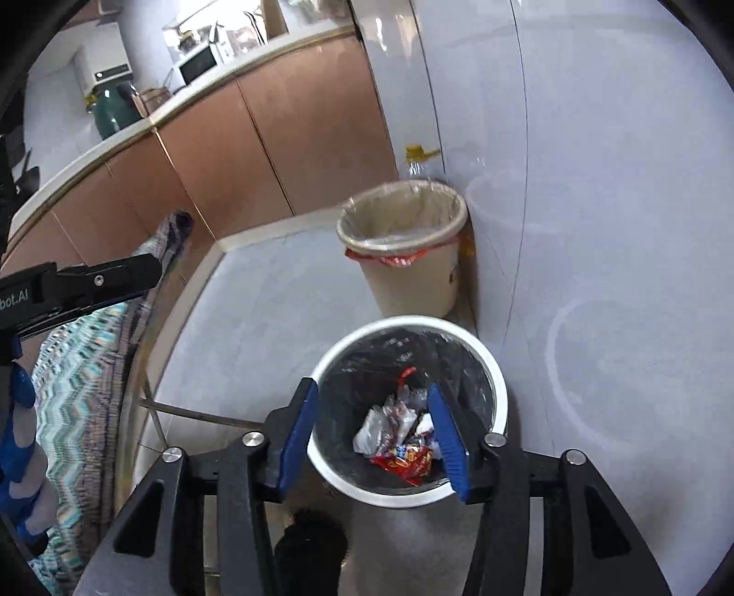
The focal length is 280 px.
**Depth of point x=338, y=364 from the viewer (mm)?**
Somewhere near 379 millimetres.

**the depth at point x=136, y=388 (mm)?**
It's about 165 millimetres away.

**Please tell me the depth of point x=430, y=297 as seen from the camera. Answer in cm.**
About 61.0 centimetres from the camera.

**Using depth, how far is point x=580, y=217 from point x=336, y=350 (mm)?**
Looks like 323 millimetres.

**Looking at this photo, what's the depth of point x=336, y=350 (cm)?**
Close to 37.9 centimetres.

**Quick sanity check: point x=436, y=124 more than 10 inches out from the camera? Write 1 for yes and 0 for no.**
1

